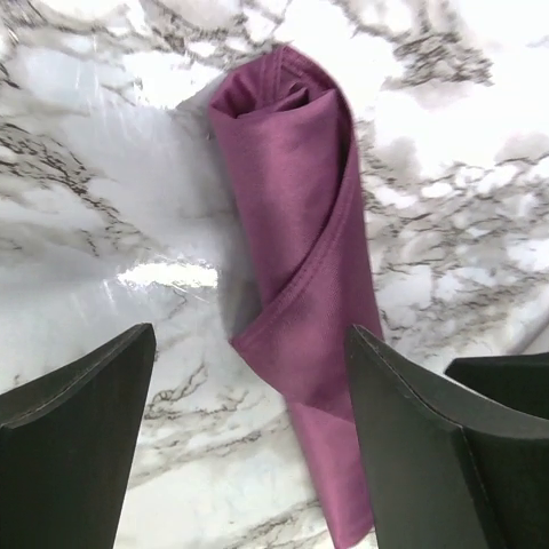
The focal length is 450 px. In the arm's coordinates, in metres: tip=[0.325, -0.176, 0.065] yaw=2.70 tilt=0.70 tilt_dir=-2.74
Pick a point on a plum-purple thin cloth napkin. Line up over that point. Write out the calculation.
Plum-purple thin cloth napkin: at (280, 114)
Where the gripper would land: (193, 285)
Gap right in the picture ≈ 0.021 m
Gap up in the picture ≈ 0.070 m
Picture right, in the arm's axes = (cos(yaw), sin(yaw)) = (cos(2.70), sin(2.70)) = (-0.904, 0.427)
Picture up, in the arm's axes = (-sin(yaw), cos(yaw)) = (-0.427, -0.904)
Move = gap right × picture right + gap up × picture up = 0.021 × (-0.904, 0.427) + 0.070 × (-0.427, -0.904) = (-0.049, -0.054) m
Goal = tip + move = (0.325, -0.176) + (-0.049, -0.054) = (0.276, -0.230) m
Distance to move = √((-0.049)² + (-0.054)²) = 0.073 m
Already lined up (within 0.02 m)? 0.073 ≥ 0.02, so no
